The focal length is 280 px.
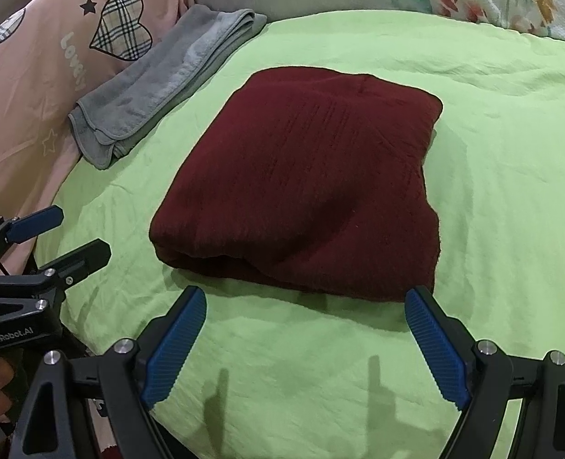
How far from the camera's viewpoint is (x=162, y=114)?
0.474m

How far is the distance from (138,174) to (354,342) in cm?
37.7

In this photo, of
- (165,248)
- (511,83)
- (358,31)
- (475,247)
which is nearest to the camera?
(475,247)

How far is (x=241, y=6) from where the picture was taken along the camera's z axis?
1.761ft

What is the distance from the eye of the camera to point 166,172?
0.360 metres

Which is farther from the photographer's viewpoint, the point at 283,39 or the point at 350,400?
the point at 283,39

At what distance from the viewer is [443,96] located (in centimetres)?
28.2

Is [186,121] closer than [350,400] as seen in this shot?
No

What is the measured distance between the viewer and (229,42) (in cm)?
50.2

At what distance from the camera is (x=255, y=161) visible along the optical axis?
0.656 ft

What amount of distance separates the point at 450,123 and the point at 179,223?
11.38 inches

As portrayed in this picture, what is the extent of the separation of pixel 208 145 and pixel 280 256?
120 millimetres

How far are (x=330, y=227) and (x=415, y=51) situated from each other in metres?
0.350

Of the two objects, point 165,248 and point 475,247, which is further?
point 165,248

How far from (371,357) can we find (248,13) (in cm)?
66.5

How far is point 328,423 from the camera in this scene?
0.484 ft

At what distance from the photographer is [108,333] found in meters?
0.242

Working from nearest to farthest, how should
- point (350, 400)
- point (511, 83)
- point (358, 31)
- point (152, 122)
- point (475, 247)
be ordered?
point (350, 400) < point (475, 247) < point (511, 83) < point (358, 31) < point (152, 122)

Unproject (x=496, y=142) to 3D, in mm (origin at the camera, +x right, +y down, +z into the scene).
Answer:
(220, -88, 222)

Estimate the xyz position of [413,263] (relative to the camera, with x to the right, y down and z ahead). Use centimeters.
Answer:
(7.4, 2.0, 14.9)

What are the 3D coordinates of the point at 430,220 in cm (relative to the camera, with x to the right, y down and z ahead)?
(8.7, -0.5, 15.3)

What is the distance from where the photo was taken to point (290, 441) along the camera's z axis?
0.147 meters

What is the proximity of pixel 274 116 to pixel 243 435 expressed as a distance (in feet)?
0.813
